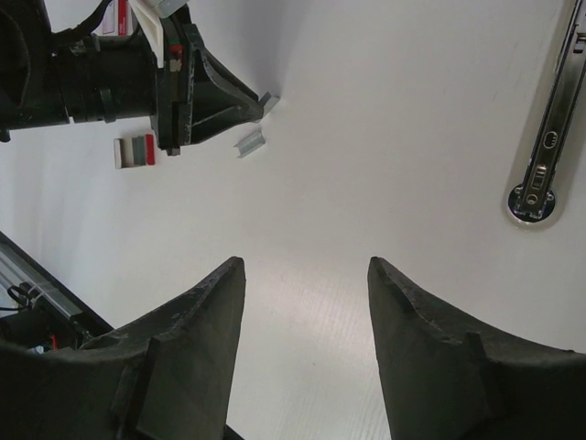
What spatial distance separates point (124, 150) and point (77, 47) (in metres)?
0.268

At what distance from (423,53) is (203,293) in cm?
26.9

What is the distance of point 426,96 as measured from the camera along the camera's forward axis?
29.6cm

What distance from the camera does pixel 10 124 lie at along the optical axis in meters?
0.259

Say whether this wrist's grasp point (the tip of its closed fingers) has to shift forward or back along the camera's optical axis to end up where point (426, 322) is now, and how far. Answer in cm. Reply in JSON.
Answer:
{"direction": "back", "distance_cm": 6.5}

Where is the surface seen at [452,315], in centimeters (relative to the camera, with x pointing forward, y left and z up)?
(8.9, -3.7, -2.2)

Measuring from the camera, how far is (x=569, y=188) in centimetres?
24.9

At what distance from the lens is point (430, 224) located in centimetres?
30.4

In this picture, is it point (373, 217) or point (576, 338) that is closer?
point (576, 338)

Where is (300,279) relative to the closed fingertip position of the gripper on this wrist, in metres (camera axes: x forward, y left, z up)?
(0.230, -0.003, -0.040)

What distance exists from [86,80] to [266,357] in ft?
0.985

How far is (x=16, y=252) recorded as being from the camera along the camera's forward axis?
74.8 centimetres

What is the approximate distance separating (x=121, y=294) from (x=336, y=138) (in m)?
0.392

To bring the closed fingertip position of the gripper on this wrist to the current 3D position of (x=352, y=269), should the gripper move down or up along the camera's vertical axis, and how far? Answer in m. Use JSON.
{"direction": "down", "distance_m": 0.026}

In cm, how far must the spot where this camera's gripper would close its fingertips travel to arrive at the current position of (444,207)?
18.6

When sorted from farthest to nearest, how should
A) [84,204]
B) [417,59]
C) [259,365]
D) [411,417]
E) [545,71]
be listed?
[84,204], [259,365], [417,59], [545,71], [411,417]

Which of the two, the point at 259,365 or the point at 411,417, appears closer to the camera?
the point at 411,417

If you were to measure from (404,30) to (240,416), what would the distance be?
423 millimetres

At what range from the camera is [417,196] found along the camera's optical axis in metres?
0.307

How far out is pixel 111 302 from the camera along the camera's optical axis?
22.70 inches

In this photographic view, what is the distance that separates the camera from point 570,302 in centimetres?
25.5

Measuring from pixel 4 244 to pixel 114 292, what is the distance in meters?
0.372

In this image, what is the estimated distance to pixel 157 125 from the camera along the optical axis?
29.8 cm

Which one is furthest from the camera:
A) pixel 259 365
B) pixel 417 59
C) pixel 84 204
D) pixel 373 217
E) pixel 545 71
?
pixel 84 204

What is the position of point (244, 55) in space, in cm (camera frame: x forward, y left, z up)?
(39.2, 4.7, 16.3)

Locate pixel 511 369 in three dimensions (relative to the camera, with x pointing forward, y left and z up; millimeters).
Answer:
(45, -26, -18)

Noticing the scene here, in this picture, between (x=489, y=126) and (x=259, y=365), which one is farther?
(x=259, y=365)
